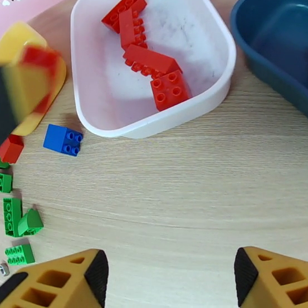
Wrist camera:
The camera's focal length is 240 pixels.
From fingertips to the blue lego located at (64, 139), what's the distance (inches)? About 8.8 inches
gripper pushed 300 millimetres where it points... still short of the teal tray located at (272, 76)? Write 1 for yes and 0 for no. 0
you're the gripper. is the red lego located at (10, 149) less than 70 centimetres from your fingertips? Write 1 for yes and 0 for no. 1
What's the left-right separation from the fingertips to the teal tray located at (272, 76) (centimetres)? Right 8.7 centimetres
